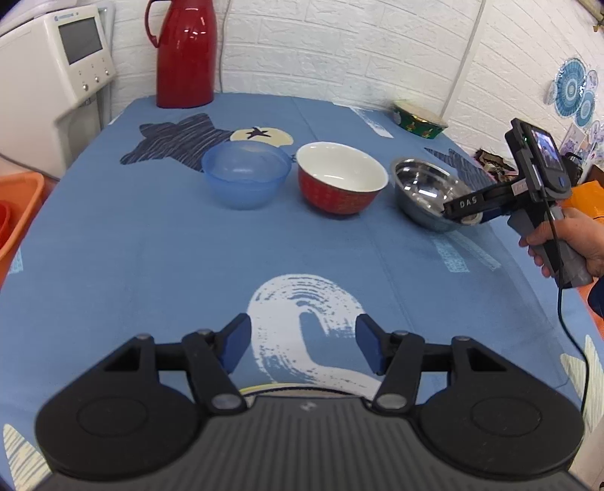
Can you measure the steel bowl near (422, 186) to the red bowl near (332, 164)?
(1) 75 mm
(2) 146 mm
2
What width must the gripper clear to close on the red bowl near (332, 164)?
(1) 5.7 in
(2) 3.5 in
2
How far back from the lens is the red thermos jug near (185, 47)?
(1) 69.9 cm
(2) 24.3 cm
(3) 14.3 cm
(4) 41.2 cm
4
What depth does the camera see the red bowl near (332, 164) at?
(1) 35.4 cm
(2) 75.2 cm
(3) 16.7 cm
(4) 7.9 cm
1
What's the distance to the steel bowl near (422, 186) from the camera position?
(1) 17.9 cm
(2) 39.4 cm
2
